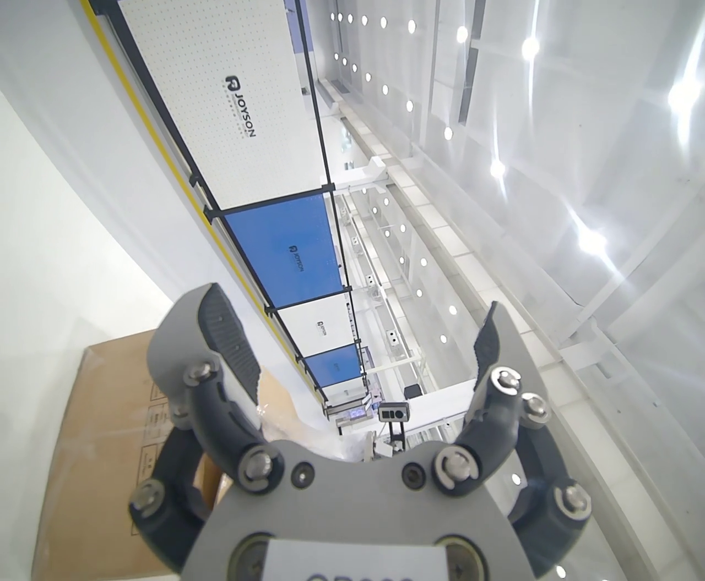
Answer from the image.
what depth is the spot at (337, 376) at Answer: Approximately 514.9 centimetres
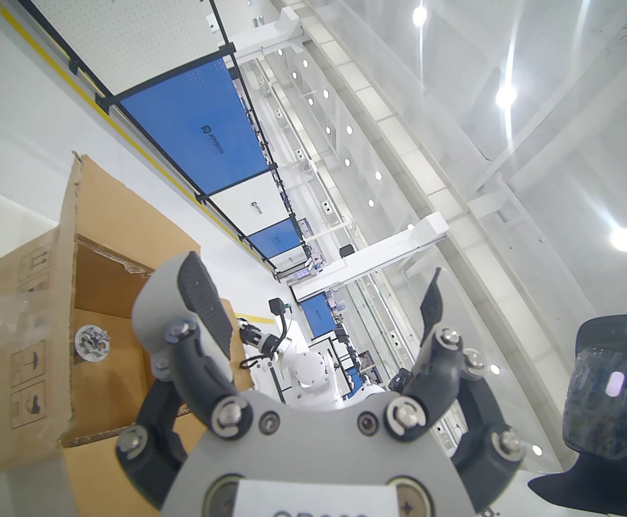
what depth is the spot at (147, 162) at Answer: Approximately 214.3 centimetres
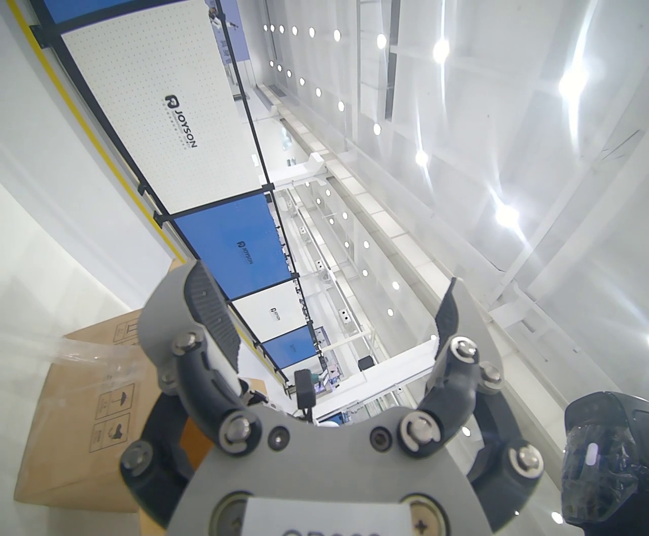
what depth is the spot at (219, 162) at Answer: Approximately 218.3 centimetres
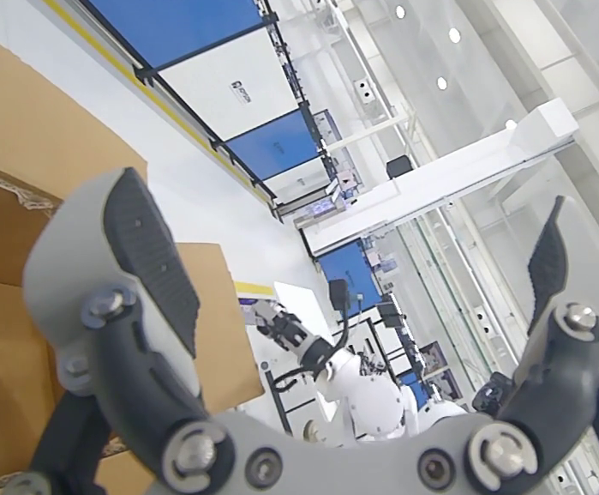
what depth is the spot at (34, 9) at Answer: Approximately 203.6 centimetres
